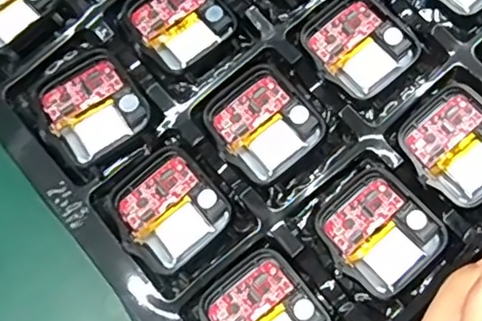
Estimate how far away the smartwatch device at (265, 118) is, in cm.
22.5
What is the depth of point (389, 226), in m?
0.209
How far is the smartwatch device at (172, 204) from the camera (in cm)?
21.8
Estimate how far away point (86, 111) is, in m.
0.224
